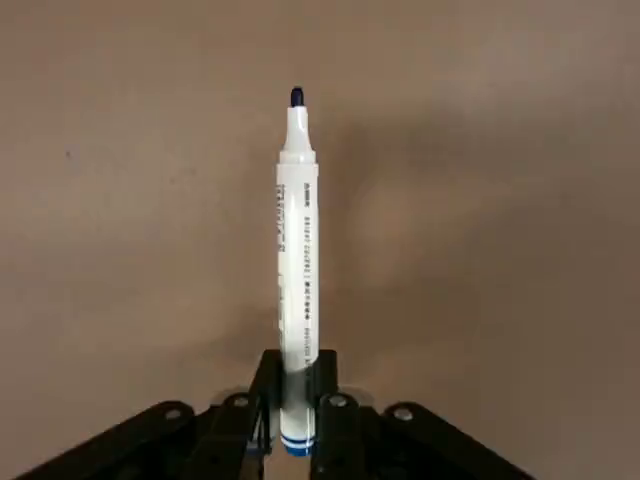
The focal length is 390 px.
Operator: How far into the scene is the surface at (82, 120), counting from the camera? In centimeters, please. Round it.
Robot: 17
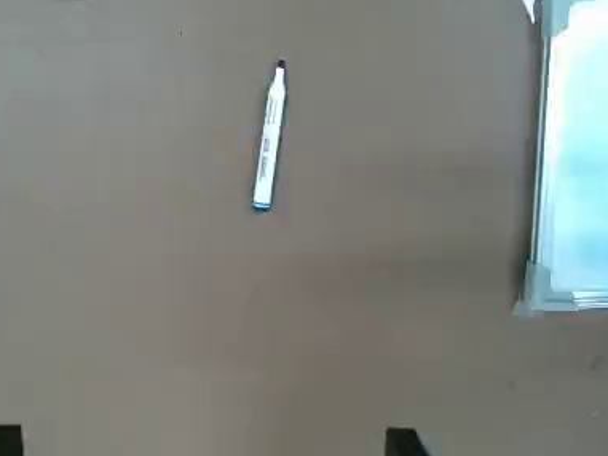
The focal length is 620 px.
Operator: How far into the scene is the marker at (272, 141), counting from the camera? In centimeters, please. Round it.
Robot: 57
